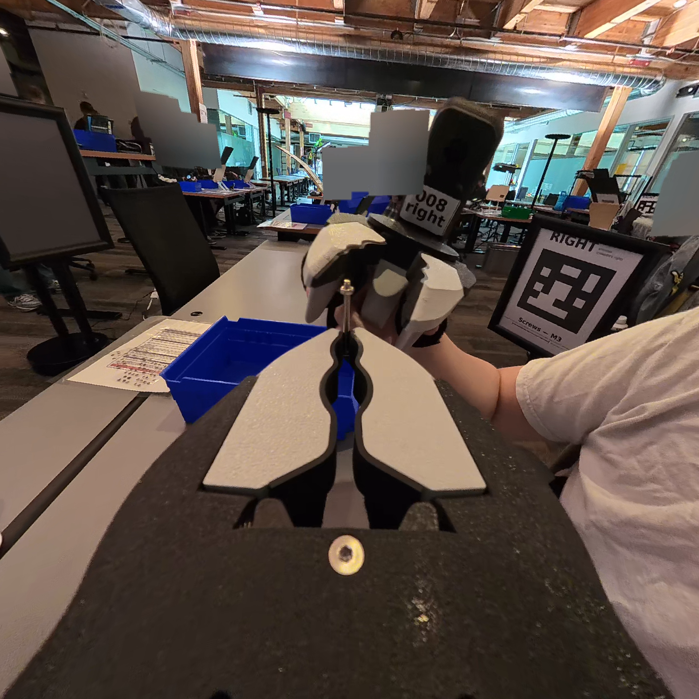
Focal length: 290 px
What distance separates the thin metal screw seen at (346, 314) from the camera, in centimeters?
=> Its depth is about 12.9 cm.
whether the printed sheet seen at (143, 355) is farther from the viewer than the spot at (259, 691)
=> Yes
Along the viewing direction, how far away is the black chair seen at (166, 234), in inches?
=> About 45.9 in from the camera.
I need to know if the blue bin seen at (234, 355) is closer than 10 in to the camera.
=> No
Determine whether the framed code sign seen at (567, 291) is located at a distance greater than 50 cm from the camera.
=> Yes
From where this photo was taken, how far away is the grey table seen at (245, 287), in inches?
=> Somewhere near 43.4 in.
